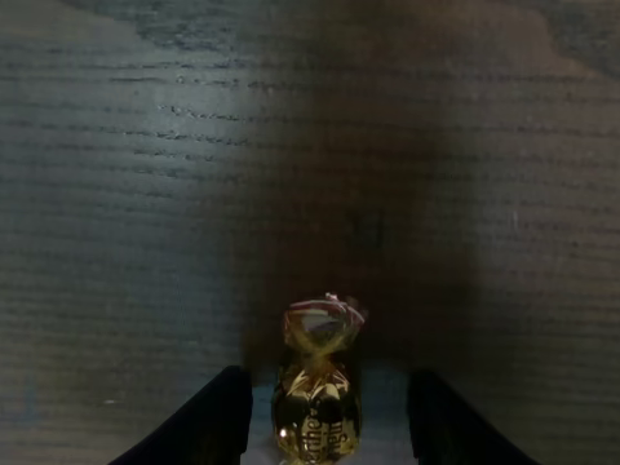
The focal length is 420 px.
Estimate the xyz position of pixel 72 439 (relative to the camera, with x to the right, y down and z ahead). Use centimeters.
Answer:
(-6.2, 5.5, 11.4)

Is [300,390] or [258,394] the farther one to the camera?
[258,394]

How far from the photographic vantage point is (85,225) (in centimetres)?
9.9

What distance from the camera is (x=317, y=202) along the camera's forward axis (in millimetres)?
95

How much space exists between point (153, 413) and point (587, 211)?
0.385 feet

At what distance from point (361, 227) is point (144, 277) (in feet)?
0.171

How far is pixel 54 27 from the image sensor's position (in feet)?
0.291

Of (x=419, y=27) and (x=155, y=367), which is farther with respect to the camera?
(x=155, y=367)

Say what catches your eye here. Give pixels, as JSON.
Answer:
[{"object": "gold-wrapped candy", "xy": [314, 386]}]

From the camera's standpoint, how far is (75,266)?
0.102 meters

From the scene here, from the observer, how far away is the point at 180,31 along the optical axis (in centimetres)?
8.7

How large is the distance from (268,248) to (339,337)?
0.084 ft

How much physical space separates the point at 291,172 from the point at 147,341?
55 mm

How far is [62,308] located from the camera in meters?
0.105

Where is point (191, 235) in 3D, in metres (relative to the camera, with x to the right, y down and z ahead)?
(-0.027, 0.001, 0.098)

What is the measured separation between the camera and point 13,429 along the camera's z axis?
114mm

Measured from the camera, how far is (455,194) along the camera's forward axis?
0.092 m
